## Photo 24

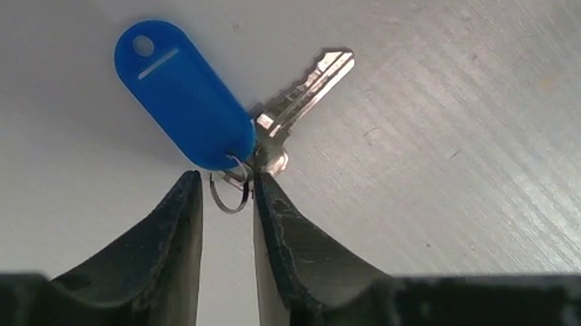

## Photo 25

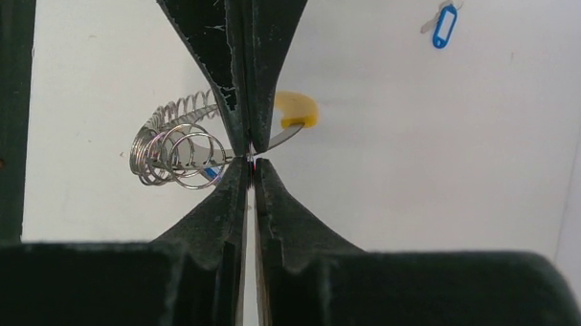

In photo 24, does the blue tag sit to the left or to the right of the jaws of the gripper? left
